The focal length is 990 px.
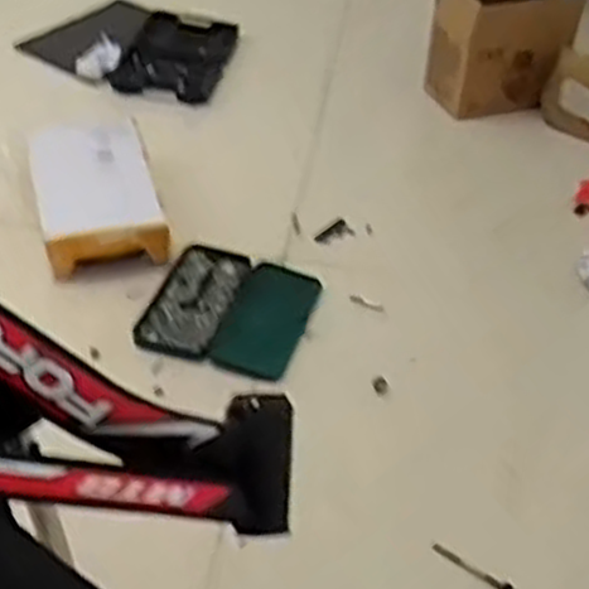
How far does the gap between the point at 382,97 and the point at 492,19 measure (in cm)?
26.8

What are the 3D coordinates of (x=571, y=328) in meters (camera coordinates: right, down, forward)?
(0.444, 0.055, 1.583)

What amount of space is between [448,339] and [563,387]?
190 mm

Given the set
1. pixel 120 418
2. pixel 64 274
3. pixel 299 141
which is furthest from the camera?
pixel 299 141

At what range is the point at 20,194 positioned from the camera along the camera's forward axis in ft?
5.654

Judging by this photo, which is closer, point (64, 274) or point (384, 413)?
point (384, 413)

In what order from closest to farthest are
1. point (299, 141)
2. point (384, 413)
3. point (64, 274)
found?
point (384, 413), point (64, 274), point (299, 141)

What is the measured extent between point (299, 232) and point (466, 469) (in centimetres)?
56.7

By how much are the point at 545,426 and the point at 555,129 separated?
757 millimetres

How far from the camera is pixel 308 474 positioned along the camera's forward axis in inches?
49.63

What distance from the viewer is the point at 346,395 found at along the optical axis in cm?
145.8

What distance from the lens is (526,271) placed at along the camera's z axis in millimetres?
1714

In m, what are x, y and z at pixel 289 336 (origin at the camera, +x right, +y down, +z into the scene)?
(-0.007, 0.064, 1.514)

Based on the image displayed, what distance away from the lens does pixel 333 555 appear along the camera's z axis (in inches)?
48.24

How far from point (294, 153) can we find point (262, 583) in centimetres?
94.6

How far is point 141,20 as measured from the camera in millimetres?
2174

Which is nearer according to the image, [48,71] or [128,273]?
[128,273]

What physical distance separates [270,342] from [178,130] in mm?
716

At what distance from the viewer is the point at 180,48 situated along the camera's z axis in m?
2.105

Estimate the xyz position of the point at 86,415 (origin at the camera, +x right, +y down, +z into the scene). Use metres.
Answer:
(-0.165, 0.096, 0.791)

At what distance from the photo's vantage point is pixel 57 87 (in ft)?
6.615

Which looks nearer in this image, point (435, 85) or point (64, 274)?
point (64, 274)

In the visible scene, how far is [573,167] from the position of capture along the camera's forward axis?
6.007 ft
